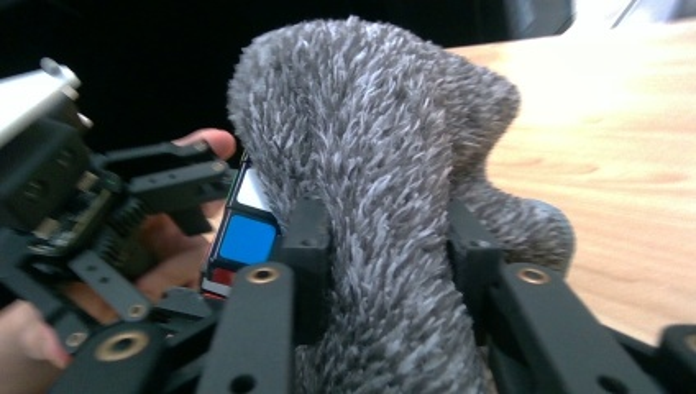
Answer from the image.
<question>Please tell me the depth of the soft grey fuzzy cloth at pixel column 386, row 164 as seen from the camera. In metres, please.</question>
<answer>The camera is 0.084 m from the soft grey fuzzy cloth at pixel column 386, row 164.</answer>
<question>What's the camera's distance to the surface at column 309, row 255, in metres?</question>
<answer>Around 0.075 m.</answer>
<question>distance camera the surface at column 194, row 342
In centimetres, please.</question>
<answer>Around 6.7 cm.</answer>
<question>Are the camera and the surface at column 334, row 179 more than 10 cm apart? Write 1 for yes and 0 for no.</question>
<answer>0</answer>
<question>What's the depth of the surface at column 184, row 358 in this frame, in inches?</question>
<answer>Depth: 2.6 in.</answer>
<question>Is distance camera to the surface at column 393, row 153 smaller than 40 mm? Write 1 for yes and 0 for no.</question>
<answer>0</answer>
